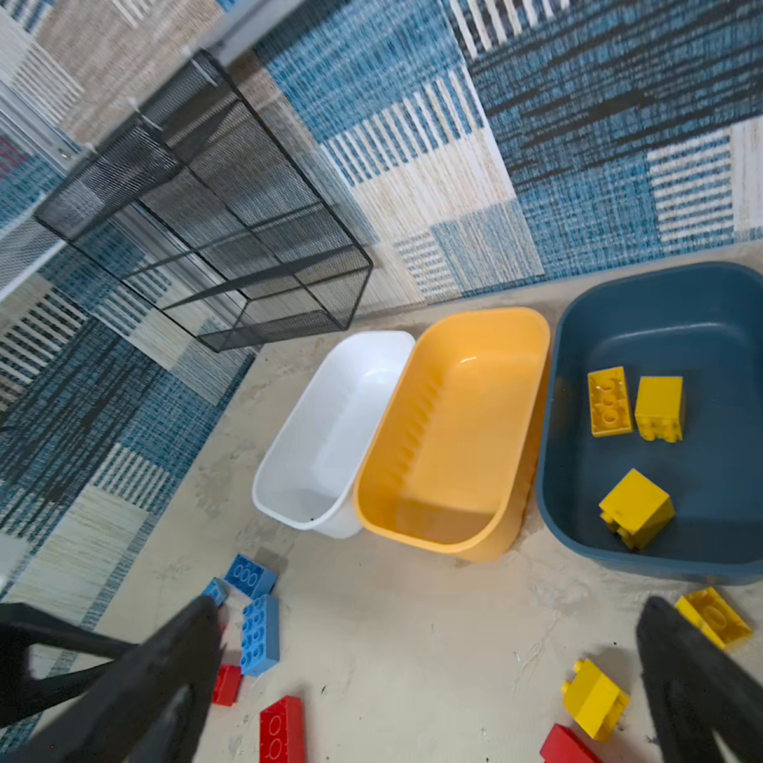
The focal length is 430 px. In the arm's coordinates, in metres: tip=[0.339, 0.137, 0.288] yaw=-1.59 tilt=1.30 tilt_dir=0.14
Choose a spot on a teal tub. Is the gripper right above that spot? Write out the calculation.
Teal tub: at (737, 463)
Spot straight below the gripper: (644, 756)
Gap right in the image: about 0.122 m
Gap up in the image: about 0.154 m
Image right, in the arm's axes = (cos(yaw), sin(yaw)) = (cos(-1.59), sin(-1.59)) = (-0.019, -1.000)
Image up, in the arm's axes = (-sin(yaw), cos(yaw)) = (1.000, -0.019)
Move = gap right * image right + gap up * image up = 0.122 * (-0.019, -1.000) + 0.154 * (1.000, -0.019) = (0.152, -0.125) m
New position = tip + move = (0.339, 0.137) + (0.152, -0.125) = (0.491, 0.012) m
Distance to move = sqrt(0.152^2 + (-0.125)^2) = 0.197 m
Lined up (within 0.02 m)? 0.197 >= 0.02, so no
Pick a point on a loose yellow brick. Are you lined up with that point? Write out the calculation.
Loose yellow brick: at (715, 617)
Spot straight below the gripper: (644, 756)
Gap right in the image: about 0.067 m
Gap up in the image: about 0.059 m
Image right, in the arm's axes = (cos(yaw), sin(yaw)) = (cos(-1.59), sin(-1.59)) = (-0.019, -1.000)
Image up, in the arm's axes = (-sin(yaw), cos(yaw)) = (1.000, -0.019)
Move = gap right * image right + gap up * image up = 0.067 * (-0.019, -1.000) + 0.059 * (1.000, -0.019) = (0.058, -0.068) m
New position = tip + move = (0.339, 0.137) + (0.058, -0.068) = (0.397, 0.069) m
Distance to move = sqrt(0.058^2 + (-0.068)^2) = 0.089 m
Lined up (within 0.02 m)? 0.089 >= 0.02, so no
